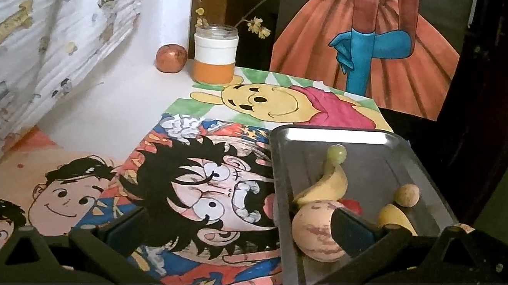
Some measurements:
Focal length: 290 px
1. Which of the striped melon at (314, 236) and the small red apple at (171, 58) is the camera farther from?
the small red apple
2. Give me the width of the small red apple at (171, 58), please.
0.066 m
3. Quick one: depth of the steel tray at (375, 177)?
0.322 m
